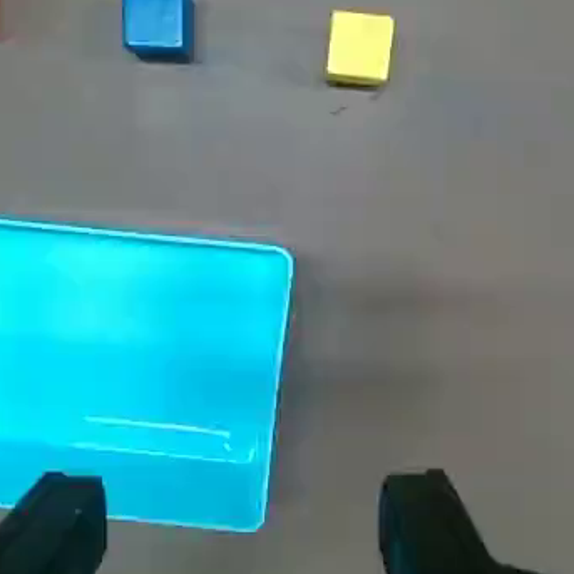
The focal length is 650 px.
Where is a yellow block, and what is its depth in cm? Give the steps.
Position in the image: (358, 44)
Opposite edges: (356, 84), (362, 14)
Size in the image = √((362 − 356)² + (84 − 14)²) = 70 px
Physical size ≈ 5.3 cm
Depth = focal length × physical size ÷ size in the image = 650 × 5.3 ÷ 70 = 49.2 cm
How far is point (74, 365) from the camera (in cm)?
61.2
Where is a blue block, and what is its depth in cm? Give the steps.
Position in the image: (158, 10)
Opposite edges: (123, 22), (193, 22)
Size in the image = 193 − 123 = 70 px
Physical size ≈ 5.5 cm
Depth = focal length × physical size ÷ size in the image = 650 × 5.5 ÷ 70 = 51.1 cm
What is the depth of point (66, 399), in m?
0.618
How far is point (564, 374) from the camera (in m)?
0.616
